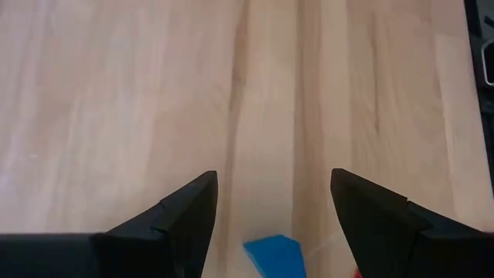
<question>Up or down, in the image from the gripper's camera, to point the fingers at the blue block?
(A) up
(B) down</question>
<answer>B</answer>
